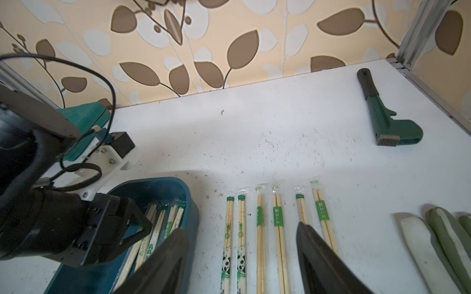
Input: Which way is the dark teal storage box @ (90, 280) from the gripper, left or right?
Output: left
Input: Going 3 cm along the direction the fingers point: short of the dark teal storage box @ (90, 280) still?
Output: yes
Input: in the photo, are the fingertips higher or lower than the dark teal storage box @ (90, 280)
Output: higher
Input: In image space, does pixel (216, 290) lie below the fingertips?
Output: yes
